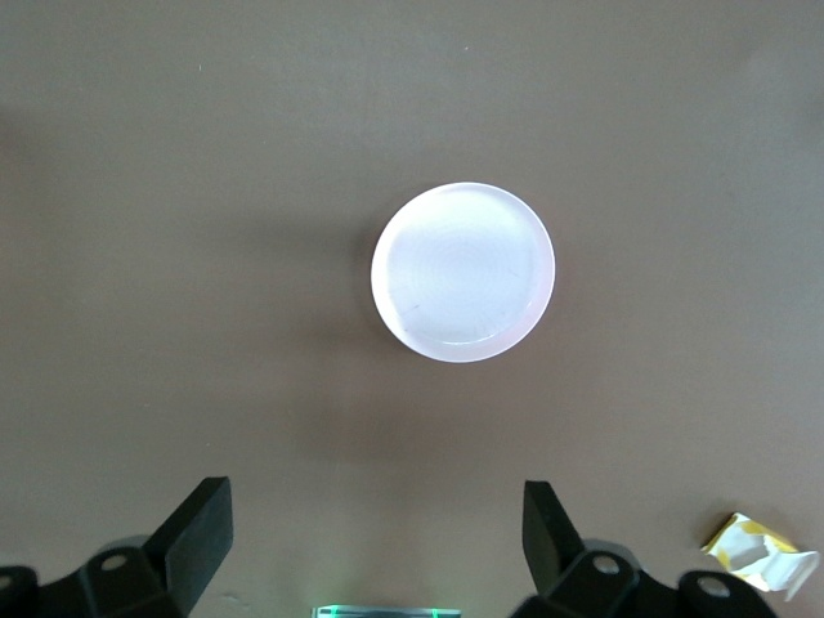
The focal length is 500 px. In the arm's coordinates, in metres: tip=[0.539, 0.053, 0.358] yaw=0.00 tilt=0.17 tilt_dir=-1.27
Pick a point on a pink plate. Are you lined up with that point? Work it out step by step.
Pink plate: at (464, 273)
Spot straight below the gripper: (382, 274)
Error right in the image ≈ 0.083 m
Error up in the image ≈ -0.002 m
Image right, in the arm's axes = (cos(yaw), sin(yaw)) = (cos(0.00), sin(0.00)) = (1.000, 0.000)
Image up, in the arm's axes = (-sin(yaw), cos(yaw)) = (0.000, 1.000)
Move = error right × image right + error up × image up = 0.083 × (1.000, 0.000) + (-0.002) × (0.000, 1.000) = (0.083, -0.002) m
Goal = tip + move = (0.539, 0.053) + (0.083, -0.002) = (0.622, 0.051) m
Length of the move = √(0.083² + (-0.002)²) = 0.083 m
Lined up (within 0.02 m)? 0.083 ≥ 0.02, so no
